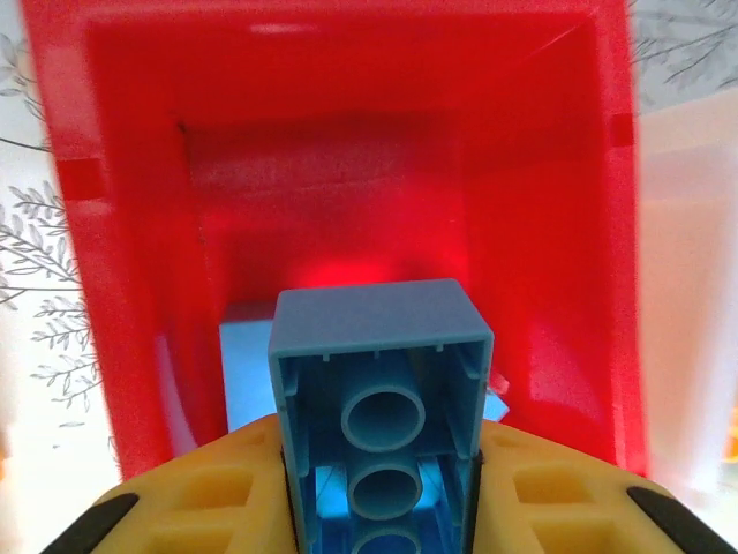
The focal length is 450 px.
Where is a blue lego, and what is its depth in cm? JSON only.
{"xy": [381, 366], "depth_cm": 7.1}
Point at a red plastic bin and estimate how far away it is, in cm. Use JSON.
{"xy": [257, 149], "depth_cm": 15.5}
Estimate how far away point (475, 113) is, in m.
0.147
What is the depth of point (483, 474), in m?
0.066
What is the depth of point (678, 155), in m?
0.134
